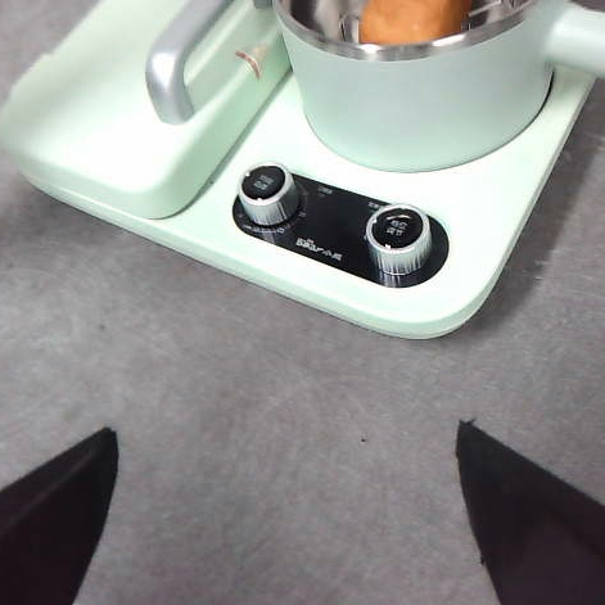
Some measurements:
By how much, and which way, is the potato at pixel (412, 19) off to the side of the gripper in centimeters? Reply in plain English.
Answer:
My estimate is 6.3 centimetres right.
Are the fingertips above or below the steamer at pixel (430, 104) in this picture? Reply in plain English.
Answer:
In the picture, the fingertips are below the steamer at pixel (430, 104).
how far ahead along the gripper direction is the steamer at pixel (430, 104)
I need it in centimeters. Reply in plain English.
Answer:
20.9 centimetres or so.
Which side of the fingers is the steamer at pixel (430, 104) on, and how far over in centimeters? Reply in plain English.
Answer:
From here, 7.3 centimetres right.
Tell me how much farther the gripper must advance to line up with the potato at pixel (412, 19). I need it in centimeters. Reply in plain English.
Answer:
Still 22.0 centimetres.
